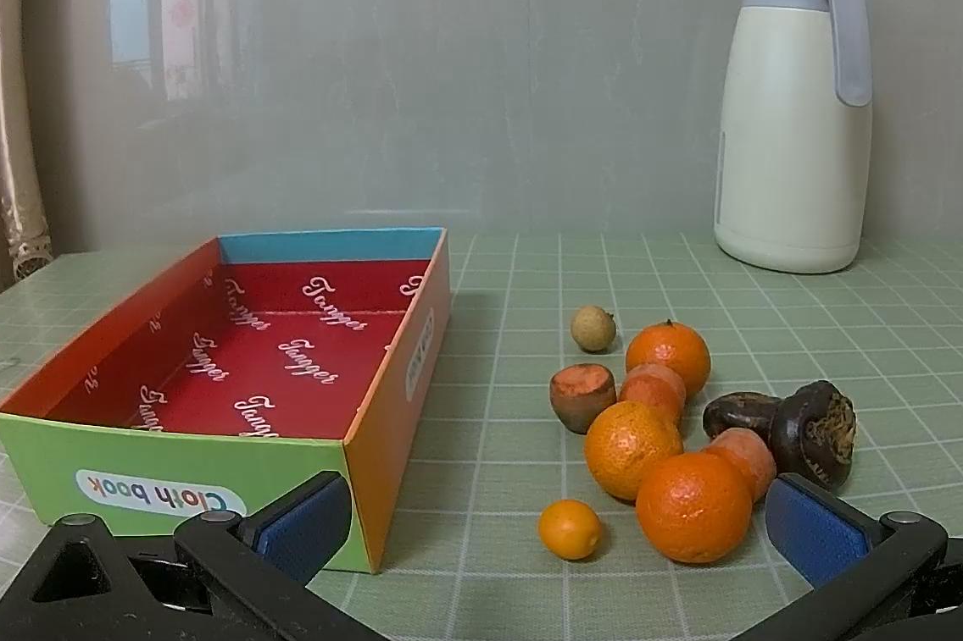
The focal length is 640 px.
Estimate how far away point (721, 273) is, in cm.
49.8
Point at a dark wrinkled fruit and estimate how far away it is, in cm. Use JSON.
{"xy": [816, 432], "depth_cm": 23.6}
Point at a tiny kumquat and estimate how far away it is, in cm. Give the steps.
Pixel: (570, 529)
Endpoints: (544, 509), (597, 550)
Span in pixels = √((597 - 544)² + (550 - 509)²) = 67 px
Actual span ≈ 2.4 cm
Depth = focal length · actual span / span in pixels = 640 · 2.4 / 67 = 22.9 cm
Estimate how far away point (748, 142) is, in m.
0.48
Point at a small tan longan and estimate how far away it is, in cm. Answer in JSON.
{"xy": [592, 328], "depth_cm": 36.4}
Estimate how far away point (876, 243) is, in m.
0.58
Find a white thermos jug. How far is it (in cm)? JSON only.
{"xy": [795, 114], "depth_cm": 44.5}
